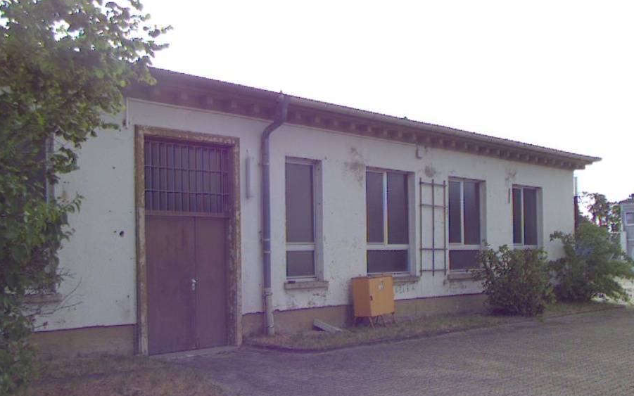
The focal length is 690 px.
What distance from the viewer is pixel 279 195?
1252 centimetres

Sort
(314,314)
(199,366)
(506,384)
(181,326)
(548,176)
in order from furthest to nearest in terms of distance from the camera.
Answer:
1. (548,176)
2. (314,314)
3. (181,326)
4. (199,366)
5. (506,384)

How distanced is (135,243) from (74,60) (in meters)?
6.50

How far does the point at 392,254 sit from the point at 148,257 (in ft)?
20.3

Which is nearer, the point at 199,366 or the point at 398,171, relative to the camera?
the point at 199,366

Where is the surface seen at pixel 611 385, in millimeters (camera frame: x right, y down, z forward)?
(3445, 2125, 8248)

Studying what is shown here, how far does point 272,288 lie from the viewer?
12274mm

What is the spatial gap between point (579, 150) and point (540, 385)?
13.6 m

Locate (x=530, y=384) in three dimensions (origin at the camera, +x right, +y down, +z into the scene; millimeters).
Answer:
(2535, 2144, 8313)

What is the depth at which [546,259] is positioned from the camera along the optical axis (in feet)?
64.0

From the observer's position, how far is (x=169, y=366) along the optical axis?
29.0 feet

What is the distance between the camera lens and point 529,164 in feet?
64.2

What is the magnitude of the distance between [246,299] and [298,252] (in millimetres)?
2693

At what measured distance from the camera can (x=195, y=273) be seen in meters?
11.2

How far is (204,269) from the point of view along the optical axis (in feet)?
37.2

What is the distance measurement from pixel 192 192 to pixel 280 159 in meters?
1.87

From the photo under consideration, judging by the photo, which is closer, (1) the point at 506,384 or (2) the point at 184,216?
(1) the point at 506,384

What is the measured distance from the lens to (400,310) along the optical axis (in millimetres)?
14947

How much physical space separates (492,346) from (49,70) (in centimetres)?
906

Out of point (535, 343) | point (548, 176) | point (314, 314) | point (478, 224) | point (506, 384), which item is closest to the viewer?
point (506, 384)

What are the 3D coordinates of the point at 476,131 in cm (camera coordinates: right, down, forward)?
(366, -145, 1640)

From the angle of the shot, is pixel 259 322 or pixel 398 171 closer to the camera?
pixel 259 322

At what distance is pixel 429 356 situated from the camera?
33.2ft
